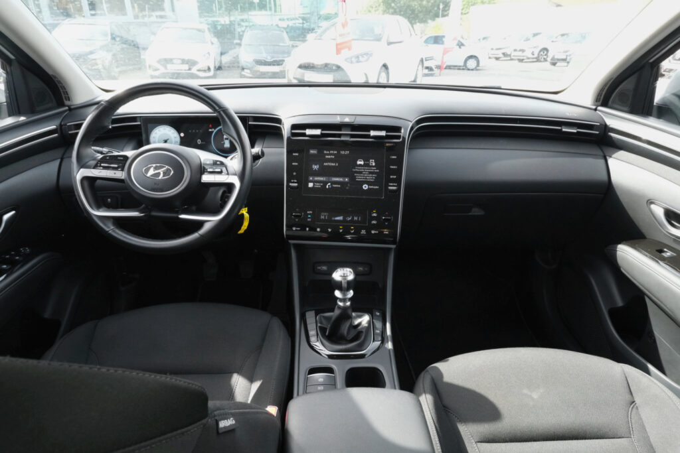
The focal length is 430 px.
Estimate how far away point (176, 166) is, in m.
0.866
